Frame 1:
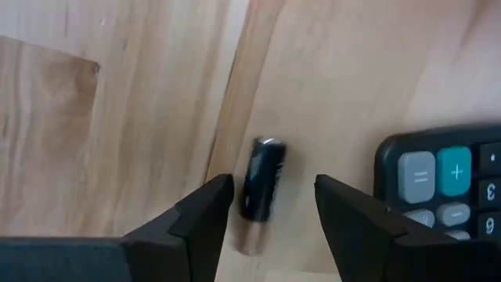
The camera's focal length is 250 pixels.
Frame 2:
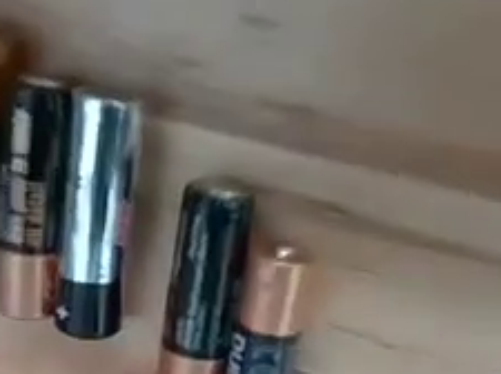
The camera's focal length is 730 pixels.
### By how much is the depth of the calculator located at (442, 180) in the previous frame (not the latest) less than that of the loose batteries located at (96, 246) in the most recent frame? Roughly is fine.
3 centimeters

